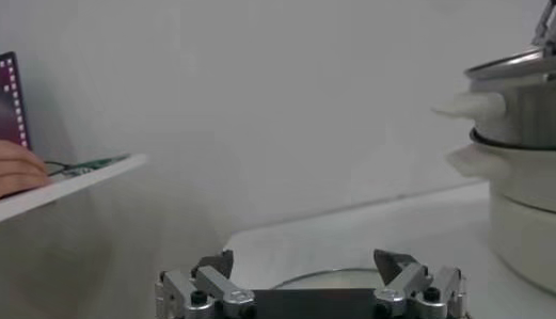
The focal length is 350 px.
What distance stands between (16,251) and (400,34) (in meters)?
1.002

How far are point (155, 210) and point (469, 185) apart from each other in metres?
0.646

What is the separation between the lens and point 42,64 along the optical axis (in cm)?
74.9

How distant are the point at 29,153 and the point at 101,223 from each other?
0.383 m

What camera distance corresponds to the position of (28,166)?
454 millimetres

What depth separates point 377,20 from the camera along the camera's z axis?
2.040 feet

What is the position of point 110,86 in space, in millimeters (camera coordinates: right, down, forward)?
(-345, -149, 733)

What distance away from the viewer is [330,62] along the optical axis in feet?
2.131

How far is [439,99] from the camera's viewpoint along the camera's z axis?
0.630m

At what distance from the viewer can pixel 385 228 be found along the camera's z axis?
55.8 centimetres

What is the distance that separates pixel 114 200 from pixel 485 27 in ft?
2.652

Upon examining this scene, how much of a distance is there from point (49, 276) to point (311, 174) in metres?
0.704

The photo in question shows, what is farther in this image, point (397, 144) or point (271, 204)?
point (271, 204)

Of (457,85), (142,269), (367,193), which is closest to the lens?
(457,85)

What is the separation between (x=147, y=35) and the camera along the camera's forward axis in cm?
69.9

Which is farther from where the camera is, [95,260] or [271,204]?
[95,260]

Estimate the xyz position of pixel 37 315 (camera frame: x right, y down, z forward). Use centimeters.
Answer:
(-62.1, 40.3, 89.6)

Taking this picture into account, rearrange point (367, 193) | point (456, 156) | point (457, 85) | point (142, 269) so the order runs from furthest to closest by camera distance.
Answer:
point (142, 269)
point (367, 193)
point (457, 85)
point (456, 156)

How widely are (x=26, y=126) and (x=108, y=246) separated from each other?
1.017 feet

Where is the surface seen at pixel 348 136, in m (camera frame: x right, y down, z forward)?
(0.135, -0.044, 0.671)

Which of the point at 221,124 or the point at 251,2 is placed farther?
the point at 221,124

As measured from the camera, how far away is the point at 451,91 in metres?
0.624

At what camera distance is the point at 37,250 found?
853mm
